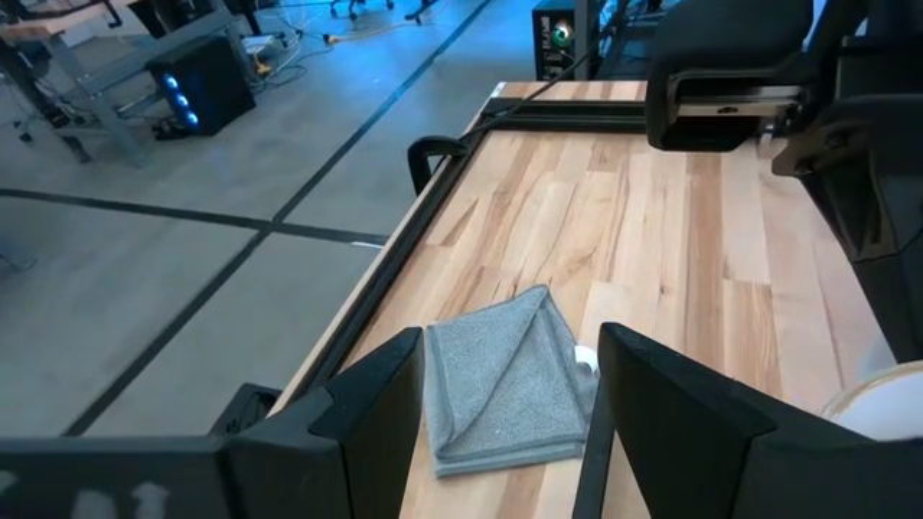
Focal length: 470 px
Query: In this image, how far are the gripper's fingertips from the grey cloth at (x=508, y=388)? Give it in cm. Roughly is fine.
Result: Around 33 cm to the grey cloth.
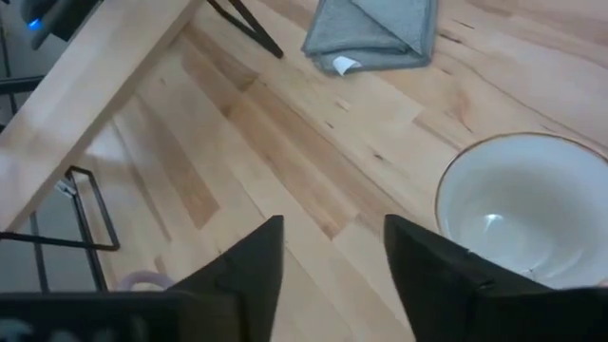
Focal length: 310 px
Query: In this image, how far are the gripper's fingertips from the cloth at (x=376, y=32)? Give it in cm. Roughly is fine.
Result: Around 34 cm to the cloth.
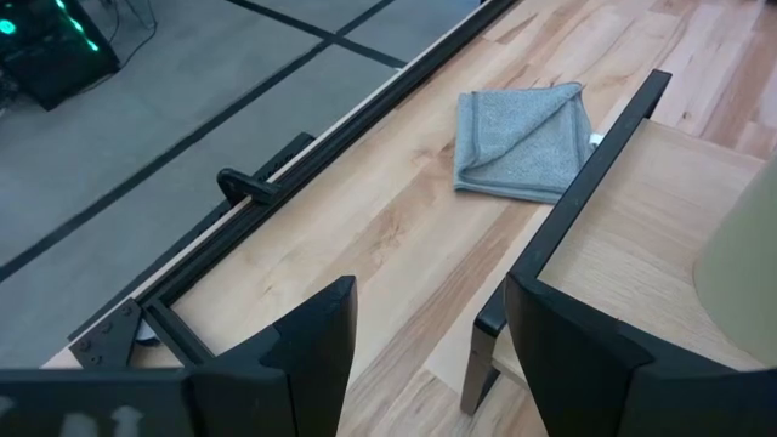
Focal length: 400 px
Query: In this image, how far are the gripper's fingertips from the grey cloth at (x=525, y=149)? Give it in cm. Roughly is fine.
Result: Around 37 cm to the grey cloth.
